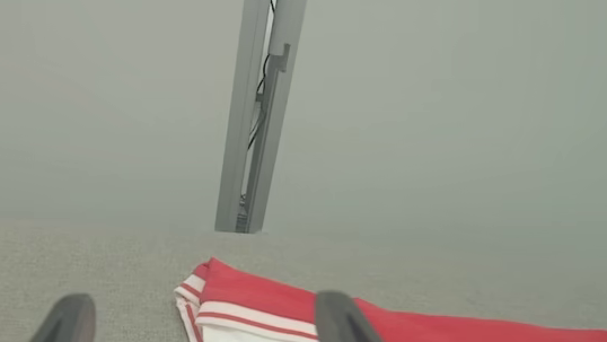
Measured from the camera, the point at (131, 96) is 704 millimetres away.
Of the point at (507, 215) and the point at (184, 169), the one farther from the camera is the point at (507, 215).
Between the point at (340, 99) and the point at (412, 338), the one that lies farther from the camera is the point at (340, 99).
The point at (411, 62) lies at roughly 777 millimetres from the camera.
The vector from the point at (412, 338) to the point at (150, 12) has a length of 519 millimetres.
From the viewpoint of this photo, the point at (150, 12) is 681 millimetres away.
